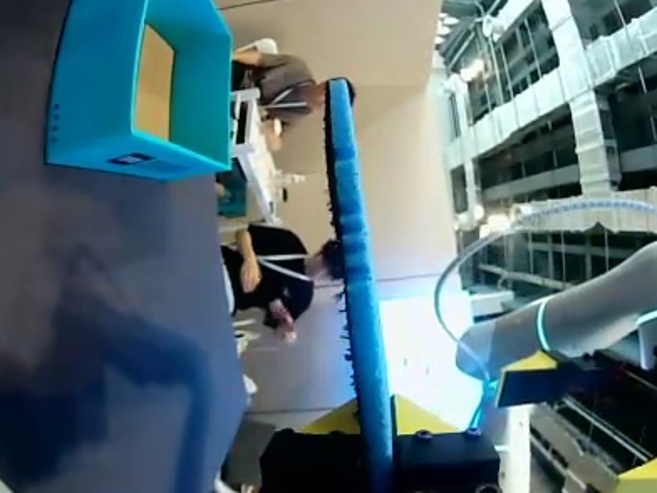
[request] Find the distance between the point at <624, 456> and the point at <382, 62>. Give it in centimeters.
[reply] Straight line: 590.4 cm.
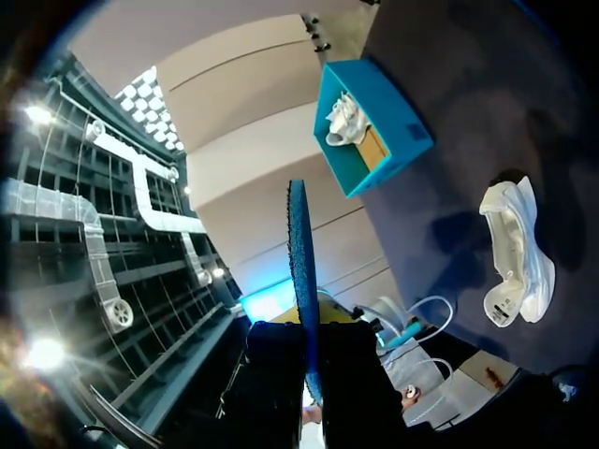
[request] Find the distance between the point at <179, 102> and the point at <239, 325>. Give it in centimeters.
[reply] Straight line: 749.3 cm.
